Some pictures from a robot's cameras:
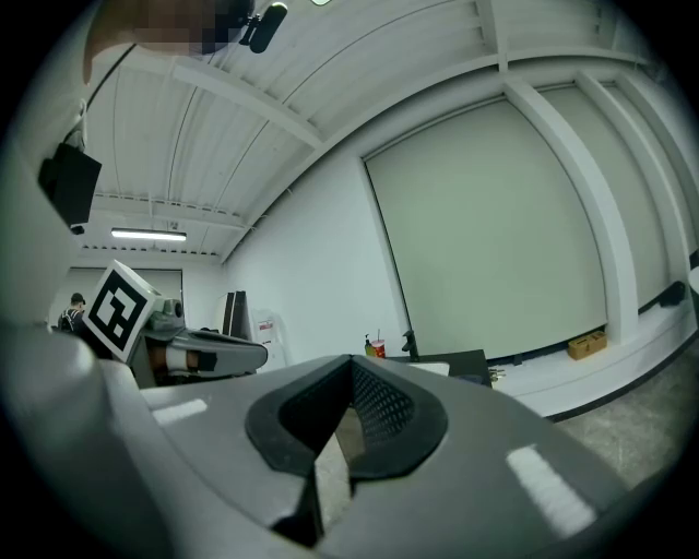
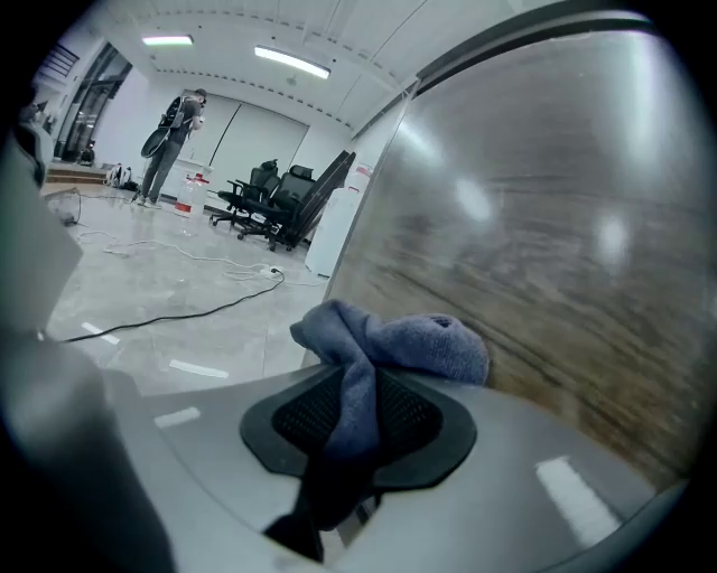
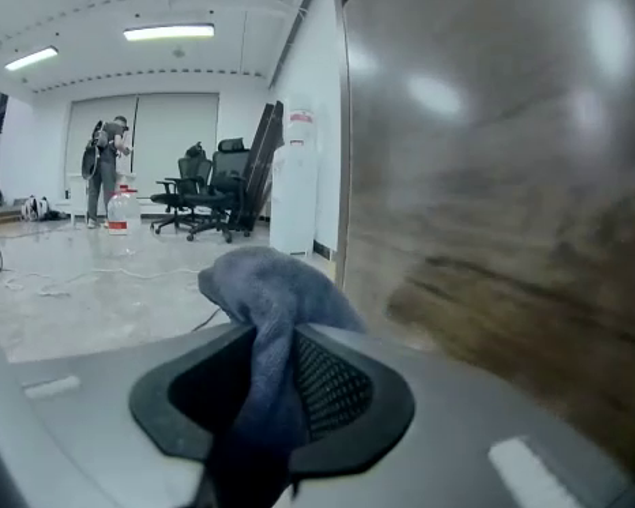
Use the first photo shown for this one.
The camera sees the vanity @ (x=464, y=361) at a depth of 2.3 ft.
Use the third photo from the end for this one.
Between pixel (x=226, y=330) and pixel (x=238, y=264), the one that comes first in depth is pixel (x=226, y=330).
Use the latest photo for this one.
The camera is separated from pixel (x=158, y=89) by 7.1 ft.
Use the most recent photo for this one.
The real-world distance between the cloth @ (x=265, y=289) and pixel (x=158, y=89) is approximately 14.5 ft.
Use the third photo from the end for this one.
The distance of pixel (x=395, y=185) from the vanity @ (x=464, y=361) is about 4.5 ft.
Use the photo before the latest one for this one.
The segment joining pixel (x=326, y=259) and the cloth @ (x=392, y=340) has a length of 4.8 ft.
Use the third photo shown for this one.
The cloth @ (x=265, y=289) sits 0.3 ft from the camera.
